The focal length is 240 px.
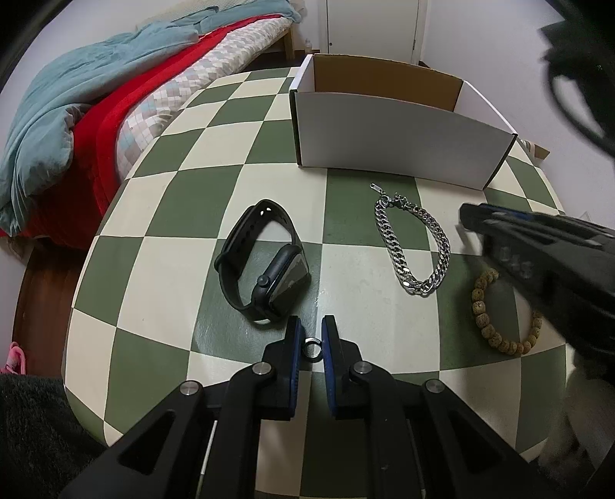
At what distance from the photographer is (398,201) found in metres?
0.16

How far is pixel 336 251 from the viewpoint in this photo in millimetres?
149

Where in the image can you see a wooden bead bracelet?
(496, 315)

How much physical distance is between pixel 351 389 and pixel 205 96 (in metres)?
0.42

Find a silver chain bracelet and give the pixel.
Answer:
(415,245)

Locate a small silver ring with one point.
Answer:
(312,349)

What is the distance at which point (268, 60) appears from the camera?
151.1 centimetres

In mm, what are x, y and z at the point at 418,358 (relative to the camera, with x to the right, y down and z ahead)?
(62, 56, 116)

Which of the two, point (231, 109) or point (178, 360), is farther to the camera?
point (231, 109)

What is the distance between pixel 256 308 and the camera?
0.356ft

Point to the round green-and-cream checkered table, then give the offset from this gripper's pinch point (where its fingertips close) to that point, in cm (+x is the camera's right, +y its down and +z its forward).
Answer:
(173,214), offset (-11.3, -7.3, 4.1)

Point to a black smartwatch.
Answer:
[265, 264]

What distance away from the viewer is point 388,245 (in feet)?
0.48

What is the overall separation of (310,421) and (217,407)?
6.5 centimetres

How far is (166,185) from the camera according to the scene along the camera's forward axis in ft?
0.62

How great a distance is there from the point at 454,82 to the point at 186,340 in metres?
0.34

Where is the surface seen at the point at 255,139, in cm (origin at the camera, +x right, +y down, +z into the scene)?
(-5.4, -12.2, 21.0)

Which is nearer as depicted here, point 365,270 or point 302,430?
point 302,430

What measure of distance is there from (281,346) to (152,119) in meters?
0.40

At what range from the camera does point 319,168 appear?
0.604ft

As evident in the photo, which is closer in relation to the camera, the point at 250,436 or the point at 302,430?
the point at 250,436

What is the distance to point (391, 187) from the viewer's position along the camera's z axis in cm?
17.2
